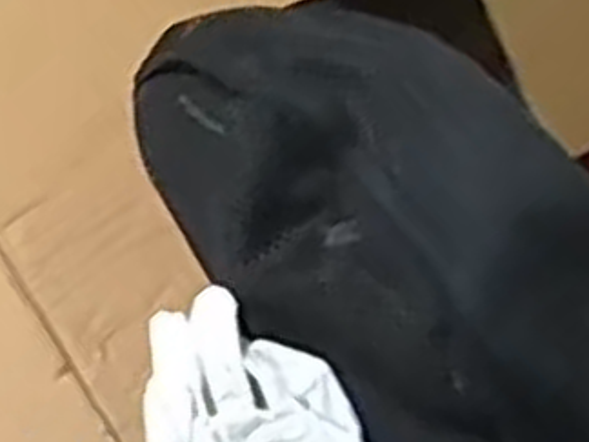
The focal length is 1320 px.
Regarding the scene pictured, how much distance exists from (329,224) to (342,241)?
0.01m

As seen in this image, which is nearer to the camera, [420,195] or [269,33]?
[420,195]

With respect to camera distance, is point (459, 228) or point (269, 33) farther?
point (269, 33)

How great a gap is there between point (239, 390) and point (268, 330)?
0.03 metres

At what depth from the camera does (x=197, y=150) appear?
1.962ft

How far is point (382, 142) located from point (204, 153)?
88mm

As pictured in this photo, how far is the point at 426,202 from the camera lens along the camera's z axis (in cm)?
53.3

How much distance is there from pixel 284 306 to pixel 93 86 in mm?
184

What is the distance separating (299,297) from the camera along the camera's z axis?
1.780 feet

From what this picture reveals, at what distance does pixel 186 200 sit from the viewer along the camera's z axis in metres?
0.59

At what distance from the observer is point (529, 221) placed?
52.7 centimetres

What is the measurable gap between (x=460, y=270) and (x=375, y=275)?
33 millimetres

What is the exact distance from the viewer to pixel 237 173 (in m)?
0.59

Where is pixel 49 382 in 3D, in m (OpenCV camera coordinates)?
(-0.101, 0.068, 0.541)

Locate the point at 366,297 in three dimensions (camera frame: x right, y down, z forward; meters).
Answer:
(0.027, 0.030, 0.525)

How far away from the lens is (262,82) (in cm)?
56.0

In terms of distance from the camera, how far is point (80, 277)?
59.2 centimetres

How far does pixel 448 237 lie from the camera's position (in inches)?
20.60

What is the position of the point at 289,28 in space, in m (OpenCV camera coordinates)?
(-0.003, -0.088, 0.611)

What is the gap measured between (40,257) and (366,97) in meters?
0.17
